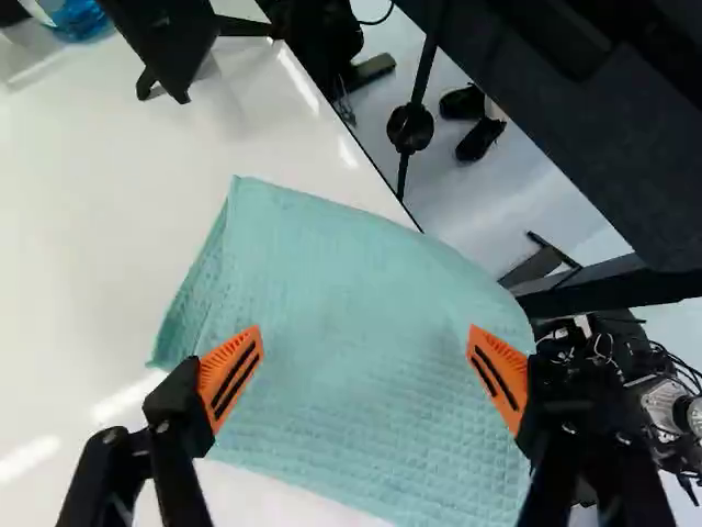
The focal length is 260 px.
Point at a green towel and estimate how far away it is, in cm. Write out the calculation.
Location: (352, 329)
Opposite edges: (313, 489), (410, 229)
Apparent span = sqrt((410 - 313)^2 + (489 - 229)^2) = 278 px
Actual span ≈ 19.3 cm
Distance from the camera = focal length * actual span / apparent span = 260 * 19.3 / 278 = 18.1 cm
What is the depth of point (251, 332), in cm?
17.1
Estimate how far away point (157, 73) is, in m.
0.17
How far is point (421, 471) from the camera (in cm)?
17.3
